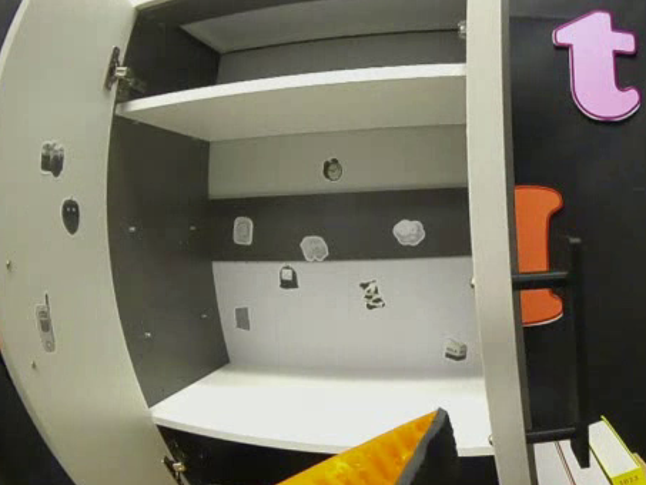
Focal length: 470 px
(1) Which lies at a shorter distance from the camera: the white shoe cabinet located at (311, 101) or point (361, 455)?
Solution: point (361, 455)
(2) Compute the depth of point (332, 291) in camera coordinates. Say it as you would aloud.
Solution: sixty-nine centimetres
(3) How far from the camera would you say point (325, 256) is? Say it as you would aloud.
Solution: sixty-eight centimetres
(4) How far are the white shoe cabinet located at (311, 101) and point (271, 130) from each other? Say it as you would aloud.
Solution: sixteen centimetres
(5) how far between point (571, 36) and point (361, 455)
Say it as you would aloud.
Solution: ninety centimetres
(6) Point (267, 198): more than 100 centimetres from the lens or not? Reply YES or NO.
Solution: NO
